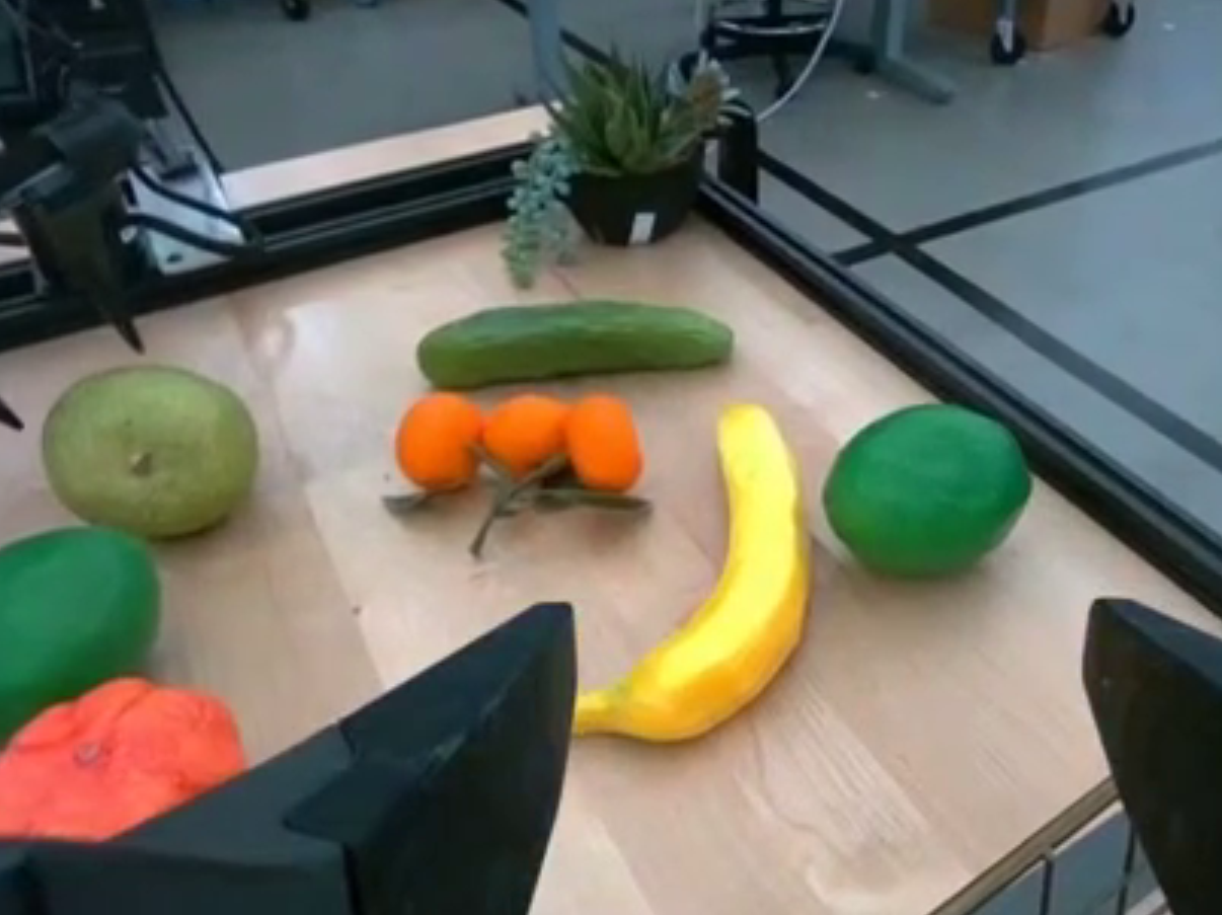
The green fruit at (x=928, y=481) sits 37.7 cm from the camera.
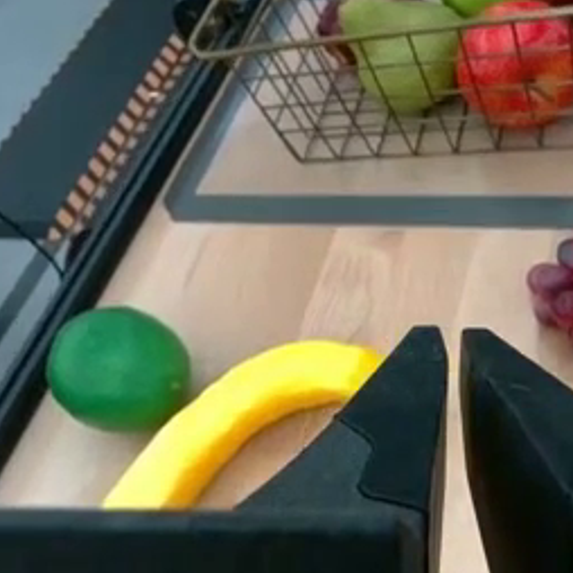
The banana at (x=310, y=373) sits 37.7 cm from the camera.
